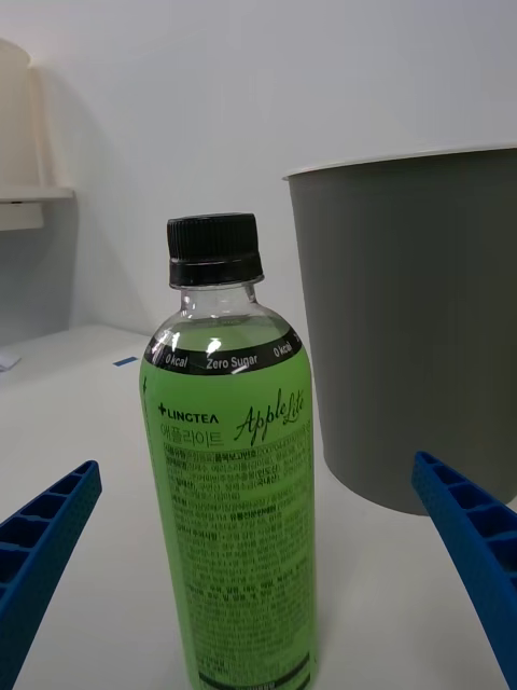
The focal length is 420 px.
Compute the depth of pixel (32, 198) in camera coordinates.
74.7 cm
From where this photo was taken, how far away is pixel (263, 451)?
13.5 cm
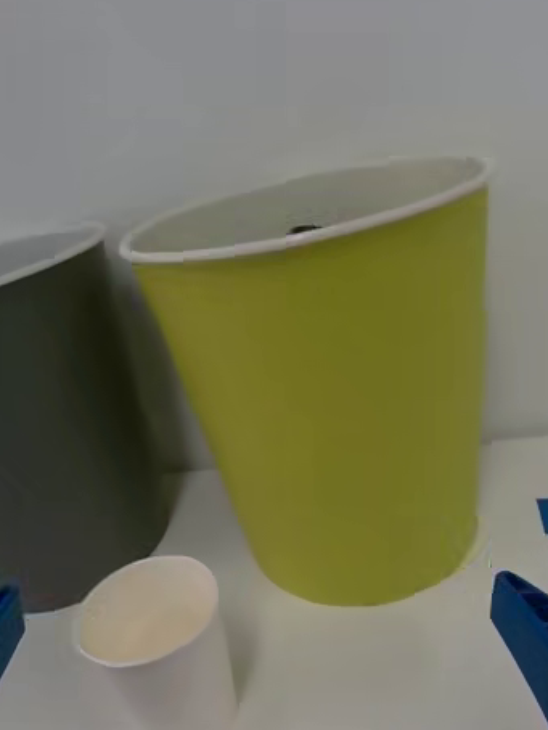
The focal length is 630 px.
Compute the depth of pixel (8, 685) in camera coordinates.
36.9 cm
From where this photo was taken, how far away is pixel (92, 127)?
45.2 cm
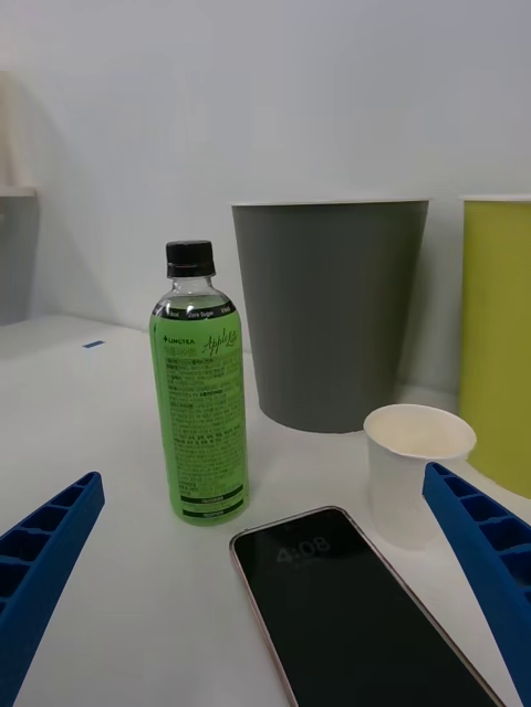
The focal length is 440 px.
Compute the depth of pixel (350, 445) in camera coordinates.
42.8 cm
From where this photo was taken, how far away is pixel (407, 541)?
29.9 cm
